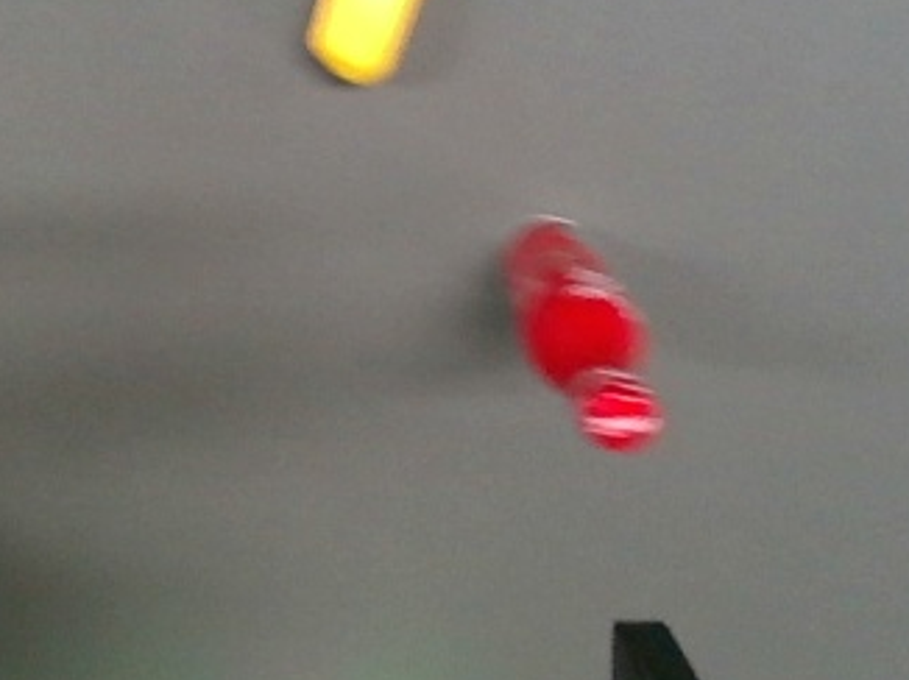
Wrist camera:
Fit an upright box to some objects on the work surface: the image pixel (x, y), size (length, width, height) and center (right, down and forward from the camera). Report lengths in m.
red bottle: [581, 330], [0.043, 0.043, 0.184], [0.053, -0.017, 0.505] m

